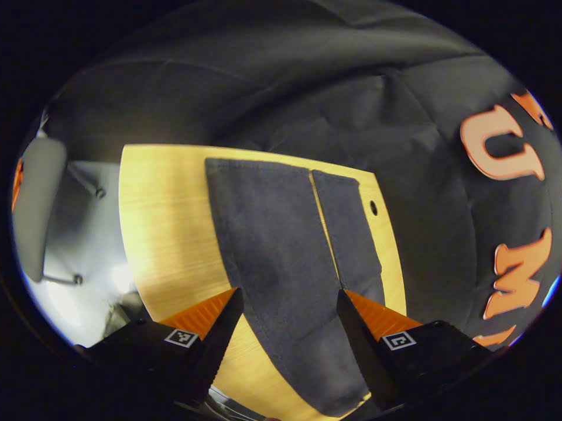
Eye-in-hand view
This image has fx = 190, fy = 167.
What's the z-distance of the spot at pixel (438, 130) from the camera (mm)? I'd estimate 413 millimeters.
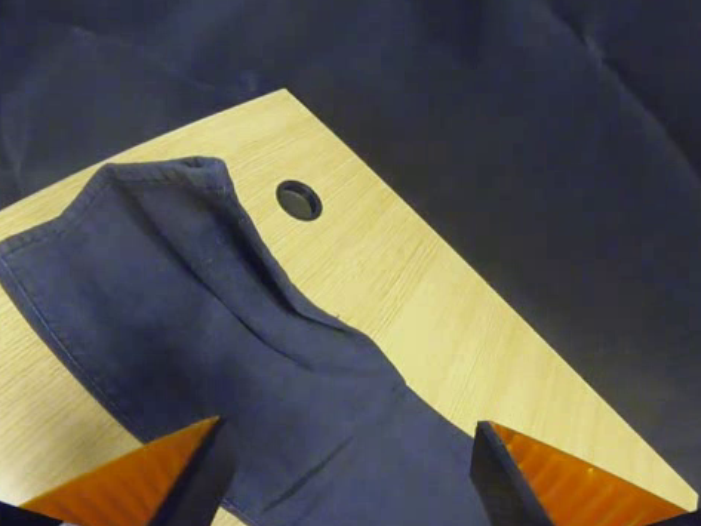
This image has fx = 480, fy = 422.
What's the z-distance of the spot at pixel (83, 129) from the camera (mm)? I'd estimate 655 millimeters.
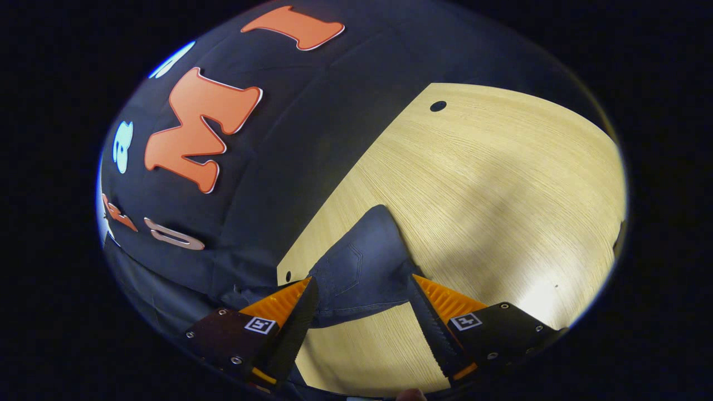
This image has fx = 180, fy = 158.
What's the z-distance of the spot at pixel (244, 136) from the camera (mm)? I'd estimate 343 millimeters.
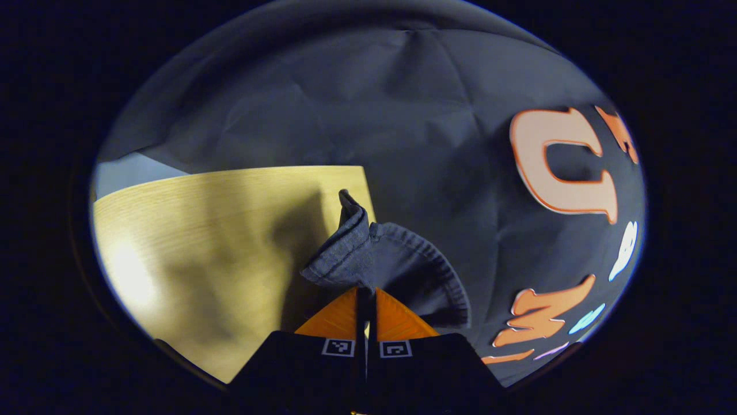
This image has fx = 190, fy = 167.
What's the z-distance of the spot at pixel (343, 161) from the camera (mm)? I'd estimate 542 millimeters.
